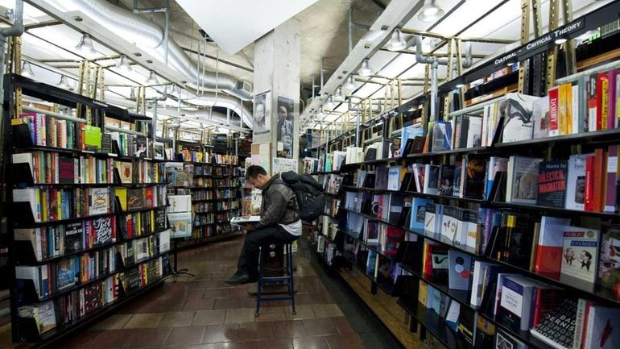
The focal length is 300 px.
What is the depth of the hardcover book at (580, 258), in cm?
144.1
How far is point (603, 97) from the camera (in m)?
1.291
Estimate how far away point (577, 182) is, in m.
1.410
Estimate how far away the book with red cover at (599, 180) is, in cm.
130.9
